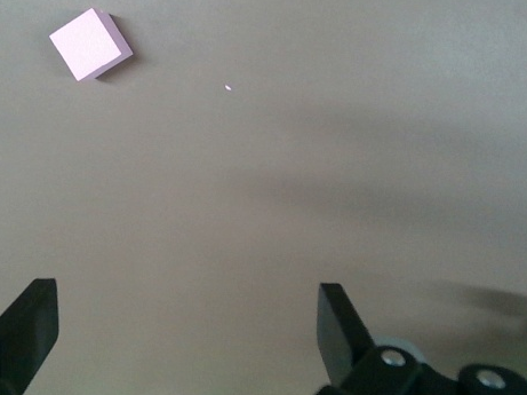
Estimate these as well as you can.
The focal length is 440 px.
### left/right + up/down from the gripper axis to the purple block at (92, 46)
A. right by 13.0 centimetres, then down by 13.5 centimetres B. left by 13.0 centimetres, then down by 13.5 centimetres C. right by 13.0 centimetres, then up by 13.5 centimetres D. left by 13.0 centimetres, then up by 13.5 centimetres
D.

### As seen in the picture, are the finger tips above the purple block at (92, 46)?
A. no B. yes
A.

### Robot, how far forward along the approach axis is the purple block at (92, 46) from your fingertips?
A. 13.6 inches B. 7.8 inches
A.

